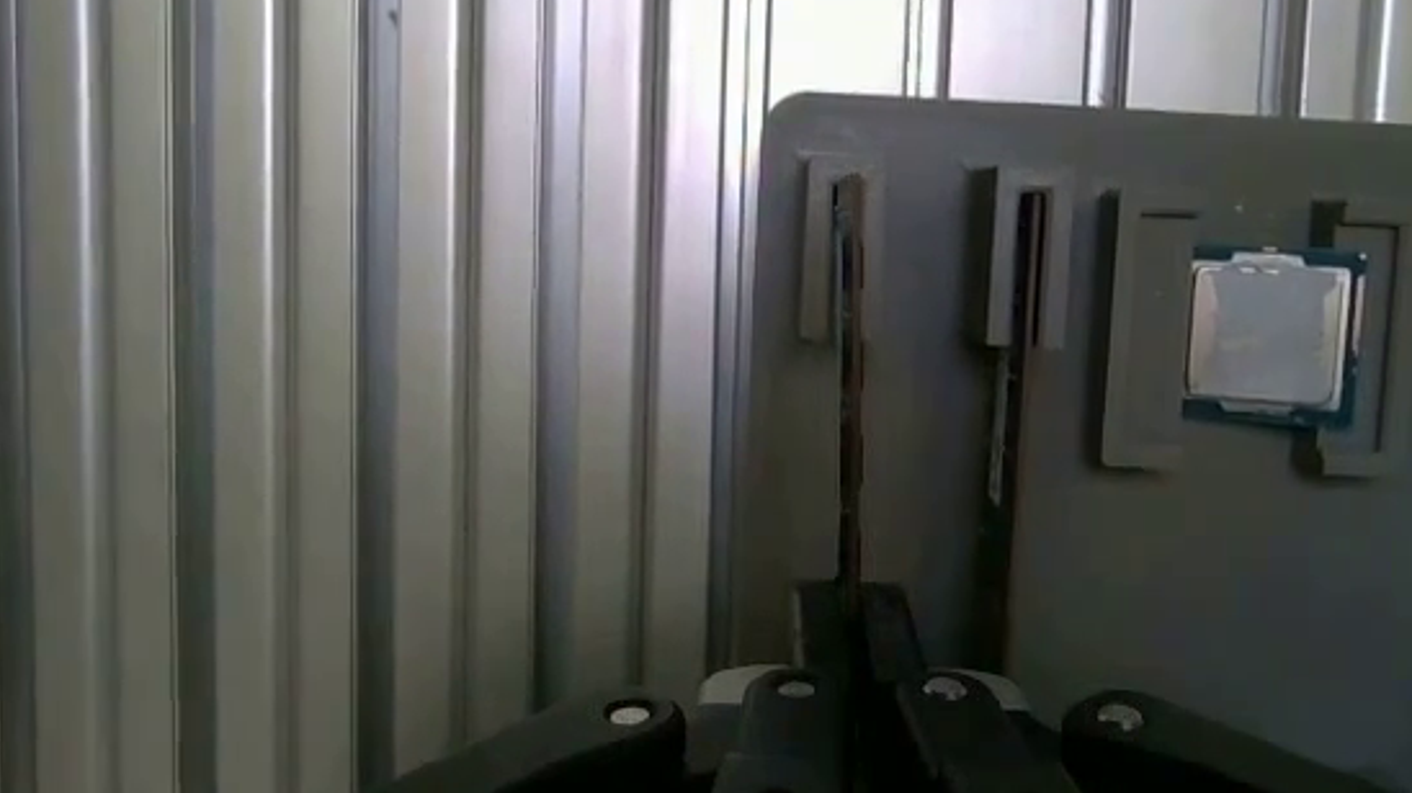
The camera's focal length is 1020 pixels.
gripper opening for the processor chip - 33 mm
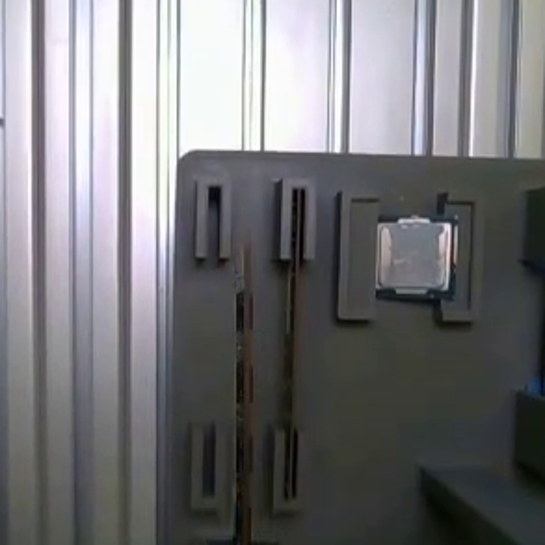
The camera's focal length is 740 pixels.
gripper opening for the square silver processor chip - 32 mm
